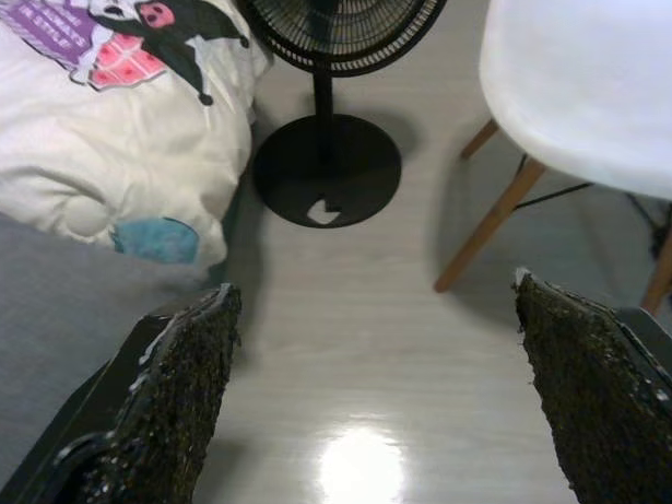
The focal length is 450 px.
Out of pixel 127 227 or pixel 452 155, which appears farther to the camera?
pixel 452 155

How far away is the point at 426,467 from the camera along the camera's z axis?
684mm

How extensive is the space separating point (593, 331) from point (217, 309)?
7.0cm

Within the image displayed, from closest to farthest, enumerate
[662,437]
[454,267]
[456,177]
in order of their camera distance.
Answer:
[662,437], [454,267], [456,177]

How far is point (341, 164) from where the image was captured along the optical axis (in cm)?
99.0

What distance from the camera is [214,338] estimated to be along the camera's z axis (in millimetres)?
91

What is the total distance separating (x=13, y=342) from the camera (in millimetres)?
249

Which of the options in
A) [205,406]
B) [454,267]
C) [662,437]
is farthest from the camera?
[454,267]

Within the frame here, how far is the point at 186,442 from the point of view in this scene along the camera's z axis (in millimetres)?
77

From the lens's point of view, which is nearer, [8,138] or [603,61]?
[8,138]

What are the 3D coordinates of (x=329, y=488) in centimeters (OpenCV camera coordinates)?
(-1.0, 35.4, 67.2)

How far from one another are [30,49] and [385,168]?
0.676 m

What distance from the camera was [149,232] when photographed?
0.411 meters

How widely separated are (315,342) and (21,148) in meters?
0.538

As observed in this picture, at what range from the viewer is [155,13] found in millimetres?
513

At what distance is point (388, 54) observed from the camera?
71.4cm

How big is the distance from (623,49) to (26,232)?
65.9cm

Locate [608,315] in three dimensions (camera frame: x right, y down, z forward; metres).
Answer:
(0.046, 0.011, 0.076)

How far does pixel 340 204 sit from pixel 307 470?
503 mm

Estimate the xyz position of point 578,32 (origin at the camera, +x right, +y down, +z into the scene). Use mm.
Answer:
(307, -278, 568)

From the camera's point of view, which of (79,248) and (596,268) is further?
(596,268)

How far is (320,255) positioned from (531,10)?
1.735 ft

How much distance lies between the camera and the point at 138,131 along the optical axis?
43.0cm
